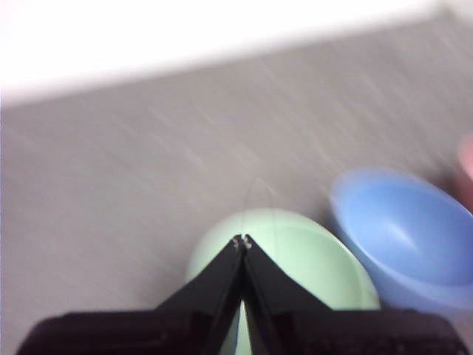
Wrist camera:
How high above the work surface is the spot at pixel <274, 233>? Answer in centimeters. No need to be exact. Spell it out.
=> seven centimetres
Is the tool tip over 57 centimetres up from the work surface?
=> nope
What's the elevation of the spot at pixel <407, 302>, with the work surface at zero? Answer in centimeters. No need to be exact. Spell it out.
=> seven centimetres
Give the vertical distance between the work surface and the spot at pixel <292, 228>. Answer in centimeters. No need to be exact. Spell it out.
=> eight centimetres
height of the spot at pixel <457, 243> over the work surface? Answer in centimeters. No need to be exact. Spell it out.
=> five centimetres
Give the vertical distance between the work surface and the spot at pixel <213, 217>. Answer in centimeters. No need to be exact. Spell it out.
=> zero centimetres
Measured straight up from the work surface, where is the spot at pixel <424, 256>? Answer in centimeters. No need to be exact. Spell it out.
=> two centimetres
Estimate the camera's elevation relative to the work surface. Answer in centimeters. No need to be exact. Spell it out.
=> thirty-five centimetres
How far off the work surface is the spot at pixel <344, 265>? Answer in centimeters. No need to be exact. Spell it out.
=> seven centimetres
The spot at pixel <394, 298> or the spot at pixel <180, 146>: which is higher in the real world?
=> the spot at pixel <394, 298>
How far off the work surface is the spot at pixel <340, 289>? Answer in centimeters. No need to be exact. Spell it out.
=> five centimetres
